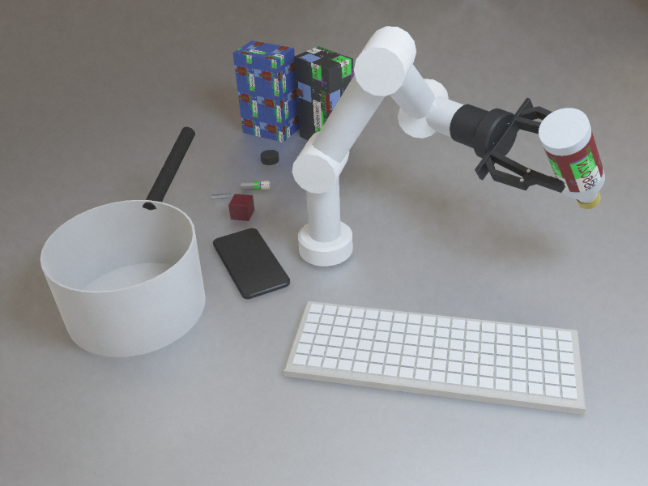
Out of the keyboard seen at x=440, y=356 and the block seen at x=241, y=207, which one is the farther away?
My answer is the block.

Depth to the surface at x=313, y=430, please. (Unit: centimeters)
Looks like 82.3 cm.

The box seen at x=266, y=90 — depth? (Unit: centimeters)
Looks like 131.0 cm.

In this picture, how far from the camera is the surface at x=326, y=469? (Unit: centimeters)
Close to 78.0 cm.

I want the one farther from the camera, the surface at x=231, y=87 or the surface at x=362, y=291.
The surface at x=231, y=87, by depth.

